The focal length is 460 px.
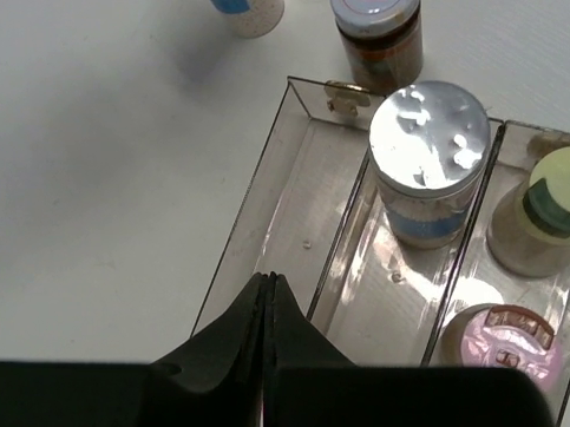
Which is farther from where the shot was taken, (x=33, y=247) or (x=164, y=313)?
(x=33, y=247)

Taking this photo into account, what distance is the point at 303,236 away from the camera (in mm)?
389

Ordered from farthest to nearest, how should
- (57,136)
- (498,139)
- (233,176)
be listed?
(57,136)
(233,176)
(498,139)

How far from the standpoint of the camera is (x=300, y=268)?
1.254 ft

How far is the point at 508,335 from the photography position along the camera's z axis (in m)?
0.226

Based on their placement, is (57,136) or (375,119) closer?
(375,119)

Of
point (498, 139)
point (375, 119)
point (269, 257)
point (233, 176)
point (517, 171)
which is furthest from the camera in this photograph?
point (233, 176)

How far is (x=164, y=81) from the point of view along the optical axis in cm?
47.8

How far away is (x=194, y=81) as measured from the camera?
467mm

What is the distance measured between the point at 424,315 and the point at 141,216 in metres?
0.272

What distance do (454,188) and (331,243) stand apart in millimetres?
173

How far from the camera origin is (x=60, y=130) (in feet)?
1.652

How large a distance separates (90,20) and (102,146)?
0.538 ft

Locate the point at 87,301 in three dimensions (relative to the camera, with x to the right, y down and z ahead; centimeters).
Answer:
(-18.7, 8.4, 43.5)

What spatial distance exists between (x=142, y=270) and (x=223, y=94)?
18.4cm

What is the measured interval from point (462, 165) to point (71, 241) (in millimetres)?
388

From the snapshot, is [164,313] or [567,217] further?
[164,313]

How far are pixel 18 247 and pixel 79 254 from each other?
8.1 cm

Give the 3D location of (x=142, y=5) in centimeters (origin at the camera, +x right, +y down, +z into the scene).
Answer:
(-15.7, -22.8, 51.5)

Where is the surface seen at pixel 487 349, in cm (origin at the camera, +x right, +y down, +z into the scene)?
(10.2, 6.8, 22.7)

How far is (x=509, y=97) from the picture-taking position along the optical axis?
36.8cm

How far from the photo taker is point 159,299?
1.356ft

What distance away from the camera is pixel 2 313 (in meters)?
0.463
